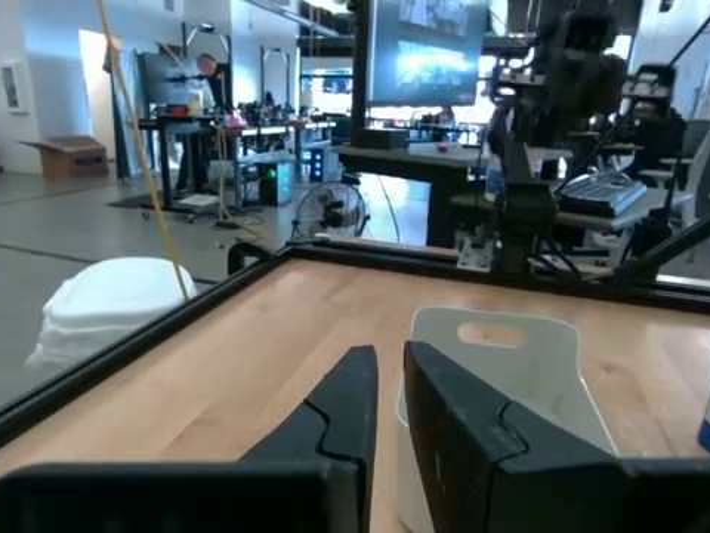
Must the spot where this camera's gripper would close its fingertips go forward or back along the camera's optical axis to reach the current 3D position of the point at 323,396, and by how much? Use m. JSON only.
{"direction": "back", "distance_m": 0.032}

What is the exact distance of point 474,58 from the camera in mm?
1593

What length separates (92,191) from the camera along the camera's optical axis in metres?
5.27

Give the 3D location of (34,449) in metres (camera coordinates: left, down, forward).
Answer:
(0.250, 0.142, 0.362)

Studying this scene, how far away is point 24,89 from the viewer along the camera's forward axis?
5236mm

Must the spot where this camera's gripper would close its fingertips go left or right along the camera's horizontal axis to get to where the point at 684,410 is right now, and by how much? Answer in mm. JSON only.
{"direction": "right", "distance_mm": 295}

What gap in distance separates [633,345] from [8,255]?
3958mm

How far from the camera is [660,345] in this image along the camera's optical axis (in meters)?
0.57

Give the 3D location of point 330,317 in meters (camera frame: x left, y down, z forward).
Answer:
(0.031, 0.065, 0.611)

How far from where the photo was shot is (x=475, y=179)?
111.6 cm

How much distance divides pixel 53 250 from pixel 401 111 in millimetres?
3111

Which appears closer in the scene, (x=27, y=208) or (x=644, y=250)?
(x=644, y=250)

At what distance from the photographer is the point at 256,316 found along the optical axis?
1.995 feet

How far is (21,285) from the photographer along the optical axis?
112.09 inches

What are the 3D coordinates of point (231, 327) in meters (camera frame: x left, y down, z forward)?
(0.149, 0.074, 0.573)

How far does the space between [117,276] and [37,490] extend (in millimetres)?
1445

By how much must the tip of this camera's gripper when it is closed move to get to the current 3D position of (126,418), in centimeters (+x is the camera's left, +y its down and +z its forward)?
(20.3, 11.0, 29.2)

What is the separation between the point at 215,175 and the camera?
175.61 inches

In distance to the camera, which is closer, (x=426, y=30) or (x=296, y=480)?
(x=296, y=480)

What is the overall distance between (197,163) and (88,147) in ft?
7.02

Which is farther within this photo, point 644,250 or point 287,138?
point 287,138

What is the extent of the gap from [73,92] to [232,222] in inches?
123.55

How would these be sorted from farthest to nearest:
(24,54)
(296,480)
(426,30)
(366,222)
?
(24,54), (366,222), (426,30), (296,480)

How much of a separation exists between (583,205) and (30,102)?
244.68 inches

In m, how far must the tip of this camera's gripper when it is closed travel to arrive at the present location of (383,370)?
0.39

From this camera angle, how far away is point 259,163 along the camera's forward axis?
4484mm

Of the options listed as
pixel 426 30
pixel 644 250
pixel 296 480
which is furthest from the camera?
pixel 426 30
